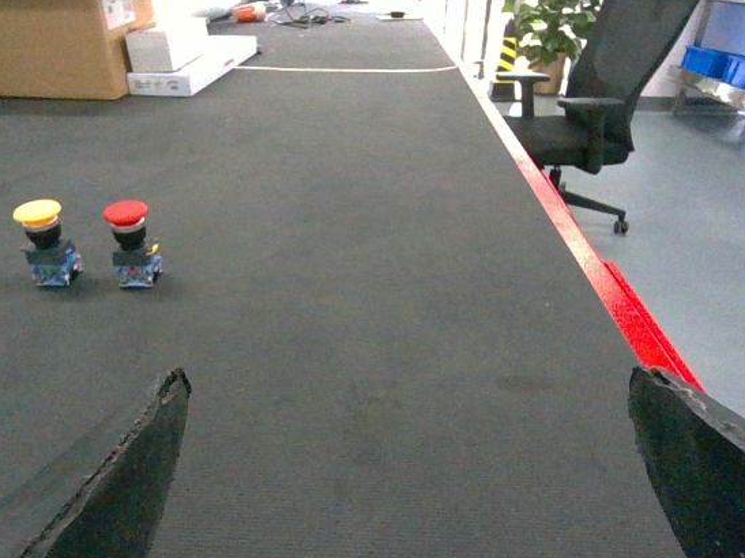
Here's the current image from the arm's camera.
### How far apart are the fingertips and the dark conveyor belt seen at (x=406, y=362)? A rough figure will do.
About 34 cm.

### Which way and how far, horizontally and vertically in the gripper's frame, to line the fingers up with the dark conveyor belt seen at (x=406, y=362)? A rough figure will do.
Right by 3 cm; down by 21 cm.

